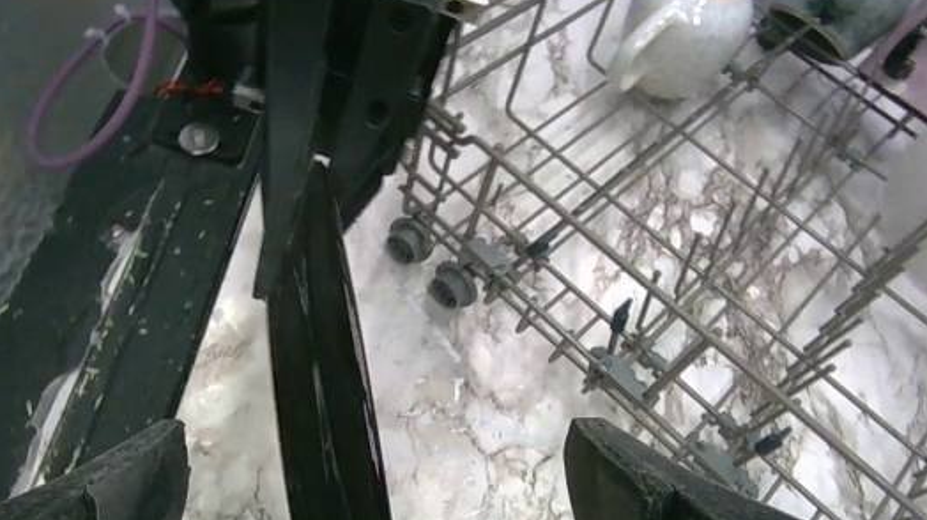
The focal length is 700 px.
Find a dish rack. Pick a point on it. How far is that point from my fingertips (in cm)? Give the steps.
Where the fingertips would meet: pixel (378, 432), depth ≈ 14.9 cm
Dish rack: pixel (692, 253), depth ≈ 54.3 cm
Forward = object depth − fingertip depth = 54.3 − 14.9 = 39.4 cm
Right of the fingertips ≈ 22.8 cm
Down from the fingertips ≈ -9.1 cm
Total distance = √(forward² + right² + down²) = √(39.4² + 22.8² + (-9.1)²) = 46.4 cm
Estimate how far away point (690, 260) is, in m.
0.536
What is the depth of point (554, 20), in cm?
66.9
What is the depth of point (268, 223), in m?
0.260
